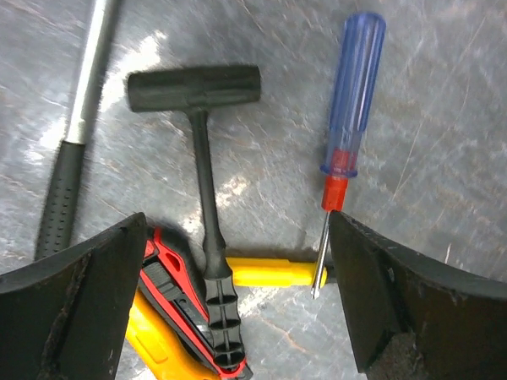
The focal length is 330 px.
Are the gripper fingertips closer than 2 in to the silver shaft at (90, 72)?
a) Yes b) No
b
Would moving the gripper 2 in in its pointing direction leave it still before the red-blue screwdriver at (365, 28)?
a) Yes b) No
a
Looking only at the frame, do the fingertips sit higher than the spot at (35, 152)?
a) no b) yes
a
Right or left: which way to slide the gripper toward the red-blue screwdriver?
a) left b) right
b
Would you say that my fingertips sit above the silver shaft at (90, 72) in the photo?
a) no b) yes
a
